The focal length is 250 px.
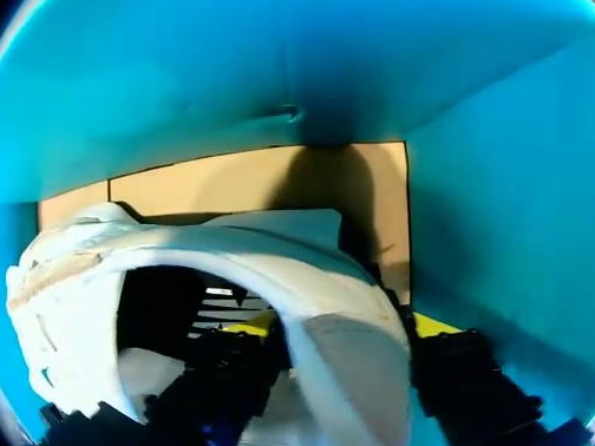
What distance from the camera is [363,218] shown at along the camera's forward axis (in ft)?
0.47

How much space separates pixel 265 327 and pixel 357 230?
0.08 meters

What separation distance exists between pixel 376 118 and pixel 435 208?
0.05 m

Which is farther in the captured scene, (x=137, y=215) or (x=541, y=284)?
(x=137, y=215)

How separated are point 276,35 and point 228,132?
0.216 feet

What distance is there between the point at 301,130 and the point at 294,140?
0.02m

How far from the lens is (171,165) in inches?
5.66

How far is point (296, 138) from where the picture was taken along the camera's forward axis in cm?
12.4

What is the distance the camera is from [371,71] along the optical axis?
60mm

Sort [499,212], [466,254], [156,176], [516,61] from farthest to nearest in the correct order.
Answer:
[156,176]
[466,254]
[499,212]
[516,61]

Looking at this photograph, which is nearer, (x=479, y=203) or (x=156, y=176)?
(x=479, y=203)

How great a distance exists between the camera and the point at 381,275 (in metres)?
0.14

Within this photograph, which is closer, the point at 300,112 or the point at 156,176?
the point at 300,112

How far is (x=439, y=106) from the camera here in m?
0.08

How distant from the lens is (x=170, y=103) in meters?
0.07

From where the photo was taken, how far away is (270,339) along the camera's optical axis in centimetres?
8.3

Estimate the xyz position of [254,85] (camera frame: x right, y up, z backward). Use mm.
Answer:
(-15, 41, -66)

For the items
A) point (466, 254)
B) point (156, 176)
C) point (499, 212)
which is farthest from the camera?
point (156, 176)

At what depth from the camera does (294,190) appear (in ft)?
0.47

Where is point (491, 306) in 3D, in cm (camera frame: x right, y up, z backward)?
(7.1, -3.2, -6.8)

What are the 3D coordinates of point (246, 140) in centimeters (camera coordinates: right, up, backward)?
(-2.7, 4.1, -12.0)

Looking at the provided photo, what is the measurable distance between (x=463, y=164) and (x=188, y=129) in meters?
0.11

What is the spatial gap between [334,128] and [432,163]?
52 mm
